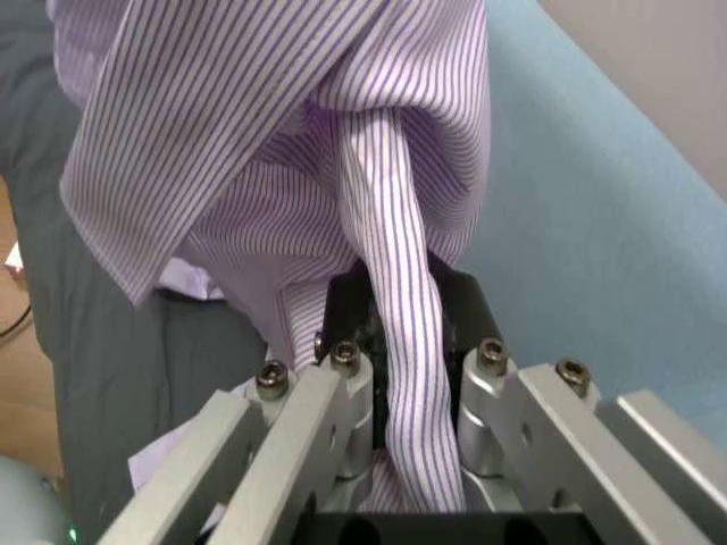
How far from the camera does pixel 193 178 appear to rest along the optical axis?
0.118m

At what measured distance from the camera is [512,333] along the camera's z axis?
2.098ft

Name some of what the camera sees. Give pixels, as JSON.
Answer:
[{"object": "shirt", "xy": [403, 376]}]

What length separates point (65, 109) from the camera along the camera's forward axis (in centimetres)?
51.8

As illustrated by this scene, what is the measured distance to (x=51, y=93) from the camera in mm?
522

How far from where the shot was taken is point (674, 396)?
456 millimetres
